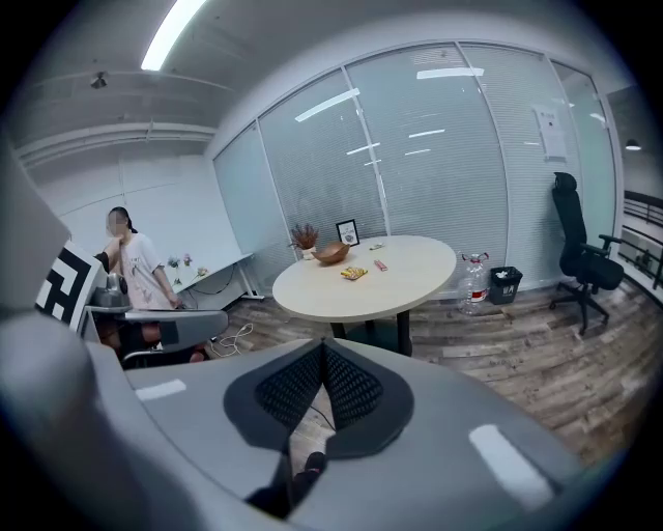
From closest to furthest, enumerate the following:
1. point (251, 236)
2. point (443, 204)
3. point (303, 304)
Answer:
point (303, 304)
point (443, 204)
point (251, 236)

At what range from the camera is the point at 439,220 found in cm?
110.0

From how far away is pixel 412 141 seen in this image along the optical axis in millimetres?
950

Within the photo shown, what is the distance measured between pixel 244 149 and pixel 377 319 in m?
2.444

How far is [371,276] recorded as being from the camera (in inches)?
24.96

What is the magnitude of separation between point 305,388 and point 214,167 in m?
2.917

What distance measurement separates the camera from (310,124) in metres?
1.196

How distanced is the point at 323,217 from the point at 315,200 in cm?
18.6

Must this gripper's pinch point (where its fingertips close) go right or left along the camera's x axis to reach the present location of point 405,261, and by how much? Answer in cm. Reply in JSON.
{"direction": "right", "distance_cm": 35.6}

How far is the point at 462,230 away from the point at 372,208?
79.3 centimetres

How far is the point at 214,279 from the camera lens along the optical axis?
189.5 centimetres

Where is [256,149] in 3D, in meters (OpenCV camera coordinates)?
(-0.856, -1.333, 1.503)

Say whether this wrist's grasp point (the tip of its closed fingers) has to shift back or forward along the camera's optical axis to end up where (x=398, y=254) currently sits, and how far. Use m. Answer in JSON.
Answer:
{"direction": "forward", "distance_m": 0.667}

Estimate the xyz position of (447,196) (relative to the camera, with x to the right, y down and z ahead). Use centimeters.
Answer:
(92.9, -52.7, 100.8)

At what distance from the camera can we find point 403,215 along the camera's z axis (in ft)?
3.980

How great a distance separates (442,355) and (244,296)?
2.688m

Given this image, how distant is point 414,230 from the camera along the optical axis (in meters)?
1.218

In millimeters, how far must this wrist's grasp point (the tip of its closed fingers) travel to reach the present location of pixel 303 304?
487

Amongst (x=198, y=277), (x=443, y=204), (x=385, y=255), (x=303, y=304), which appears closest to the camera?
(x=303, y=304)

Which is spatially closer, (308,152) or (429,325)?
(429,325)

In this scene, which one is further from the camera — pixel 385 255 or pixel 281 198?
pixel 281 198

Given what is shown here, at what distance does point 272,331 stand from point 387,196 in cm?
173.4

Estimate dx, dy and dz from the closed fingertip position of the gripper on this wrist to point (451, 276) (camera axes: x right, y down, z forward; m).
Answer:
(0.439, -0.007, 0.366)

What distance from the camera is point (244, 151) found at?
156.8 centimetres

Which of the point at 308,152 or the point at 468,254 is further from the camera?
the point at 308,152

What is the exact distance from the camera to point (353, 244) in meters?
1.182

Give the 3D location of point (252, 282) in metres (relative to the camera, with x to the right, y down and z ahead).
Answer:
(-1.272, 0.318, 2.422)
